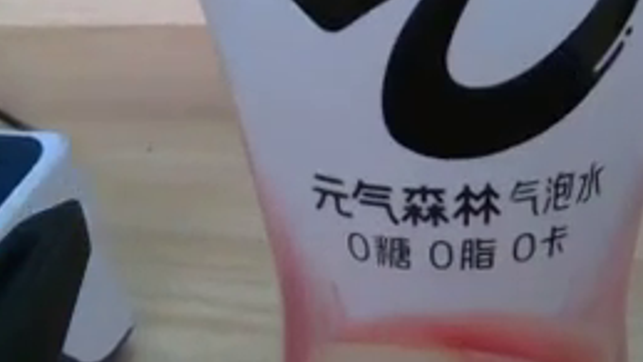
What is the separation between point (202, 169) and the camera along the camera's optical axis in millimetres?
336

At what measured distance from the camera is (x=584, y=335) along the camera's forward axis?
0.107m

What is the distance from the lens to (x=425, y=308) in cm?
9.9

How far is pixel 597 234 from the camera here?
96 millimetres

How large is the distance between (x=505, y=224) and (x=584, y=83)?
0.018 metres

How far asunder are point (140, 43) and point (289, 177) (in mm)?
384

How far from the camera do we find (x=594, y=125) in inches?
3.34

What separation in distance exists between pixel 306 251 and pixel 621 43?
0.045 m

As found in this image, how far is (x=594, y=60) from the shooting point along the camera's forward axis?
80 mm

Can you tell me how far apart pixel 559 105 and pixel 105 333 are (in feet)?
0.567

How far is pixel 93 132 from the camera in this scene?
37.3 cm

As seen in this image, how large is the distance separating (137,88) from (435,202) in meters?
0.344

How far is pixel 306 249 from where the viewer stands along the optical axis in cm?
10.2

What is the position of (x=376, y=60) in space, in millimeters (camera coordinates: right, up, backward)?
(5, 12, -81)

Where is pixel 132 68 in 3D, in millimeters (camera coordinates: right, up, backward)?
(-99, 59, -435)

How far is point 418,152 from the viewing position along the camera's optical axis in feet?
0.281

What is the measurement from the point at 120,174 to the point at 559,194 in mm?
269

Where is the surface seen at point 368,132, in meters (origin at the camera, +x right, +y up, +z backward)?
(0.005, 0.005, -0.086)
